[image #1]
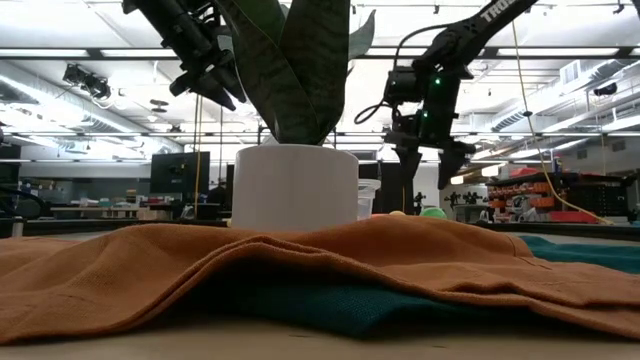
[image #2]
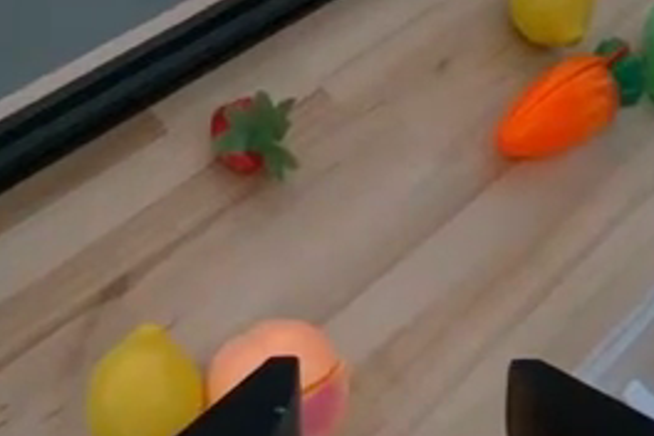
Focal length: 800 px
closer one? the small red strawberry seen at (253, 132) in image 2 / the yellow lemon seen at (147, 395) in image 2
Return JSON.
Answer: {"answer": "yellow lemon"}
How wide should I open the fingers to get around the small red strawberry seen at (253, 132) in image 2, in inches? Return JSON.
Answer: {"answer_in": 1.3}
